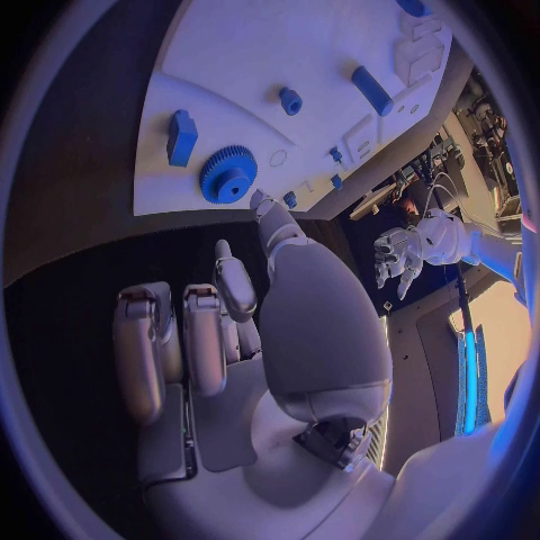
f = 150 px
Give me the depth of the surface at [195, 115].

~7.8 cm

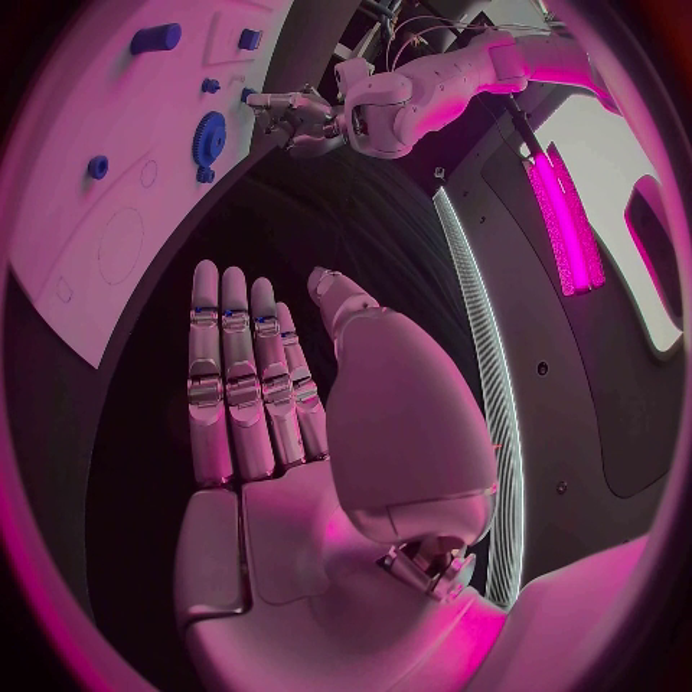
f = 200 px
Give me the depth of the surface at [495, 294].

~130.9 cm

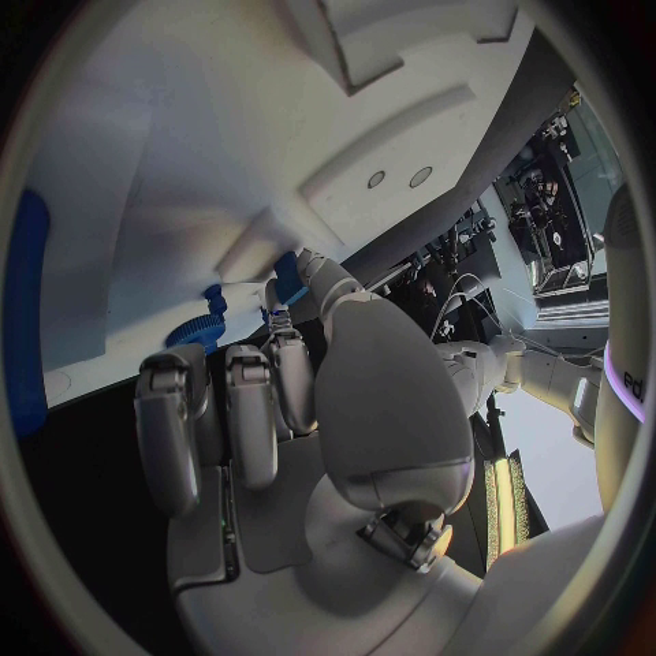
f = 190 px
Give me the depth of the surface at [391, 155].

~8.1 cm

